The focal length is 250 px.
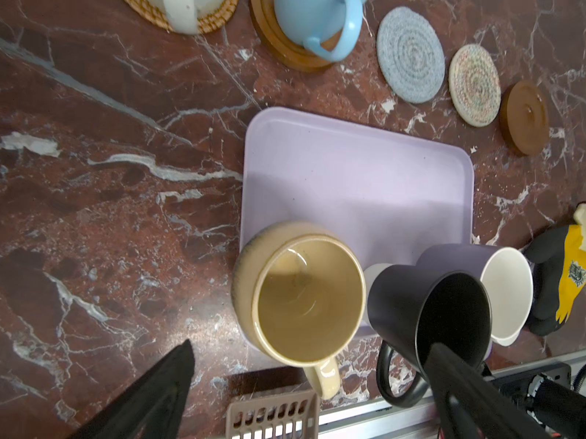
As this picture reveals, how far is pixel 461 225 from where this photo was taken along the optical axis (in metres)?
0.331

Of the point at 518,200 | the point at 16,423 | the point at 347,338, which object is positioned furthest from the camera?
the point at 518,200

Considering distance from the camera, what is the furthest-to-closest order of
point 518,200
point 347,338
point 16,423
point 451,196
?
point 518,200, point 451,196, point 16,423, point 347,338

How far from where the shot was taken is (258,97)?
9.80 inches

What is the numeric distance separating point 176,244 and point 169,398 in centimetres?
16.1

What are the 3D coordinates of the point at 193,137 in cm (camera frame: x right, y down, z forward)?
(-8.9, -7.0, 23.2)

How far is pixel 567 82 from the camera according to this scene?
0.417 m

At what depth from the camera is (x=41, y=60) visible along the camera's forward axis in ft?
0.657

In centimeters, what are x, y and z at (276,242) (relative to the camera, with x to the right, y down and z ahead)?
(-1.1, 1.5, 16.8)

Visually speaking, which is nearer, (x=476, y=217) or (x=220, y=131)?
(x=220, y=131)

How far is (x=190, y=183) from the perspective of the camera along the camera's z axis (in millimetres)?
231

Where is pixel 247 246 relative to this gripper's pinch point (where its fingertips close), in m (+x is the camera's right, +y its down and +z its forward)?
(-0.040, -0.031, 0.098)

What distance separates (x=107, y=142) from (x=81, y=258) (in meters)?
0.089

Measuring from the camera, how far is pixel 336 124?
0.859 feet

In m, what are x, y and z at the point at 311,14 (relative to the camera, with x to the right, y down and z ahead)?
(0.016, -0.158, 0.202)

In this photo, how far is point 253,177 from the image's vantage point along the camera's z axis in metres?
0.244

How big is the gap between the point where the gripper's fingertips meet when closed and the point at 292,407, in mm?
210

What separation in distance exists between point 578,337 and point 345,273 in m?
0.583

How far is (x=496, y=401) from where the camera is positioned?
61 millimetres

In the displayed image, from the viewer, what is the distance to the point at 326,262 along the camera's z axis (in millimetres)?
215

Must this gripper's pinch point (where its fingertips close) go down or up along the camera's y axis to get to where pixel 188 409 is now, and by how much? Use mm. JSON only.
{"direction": "down", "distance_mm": 111}

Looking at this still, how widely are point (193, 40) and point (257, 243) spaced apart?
0.187 m

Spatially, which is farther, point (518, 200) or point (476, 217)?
point (518, 200)

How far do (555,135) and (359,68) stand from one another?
410mm

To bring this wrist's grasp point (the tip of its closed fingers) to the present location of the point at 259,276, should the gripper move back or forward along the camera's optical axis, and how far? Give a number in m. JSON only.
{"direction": "forward", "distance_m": 0.063}

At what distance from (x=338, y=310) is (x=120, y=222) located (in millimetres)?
192

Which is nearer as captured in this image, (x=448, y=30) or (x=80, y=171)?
(x=80, y=171)
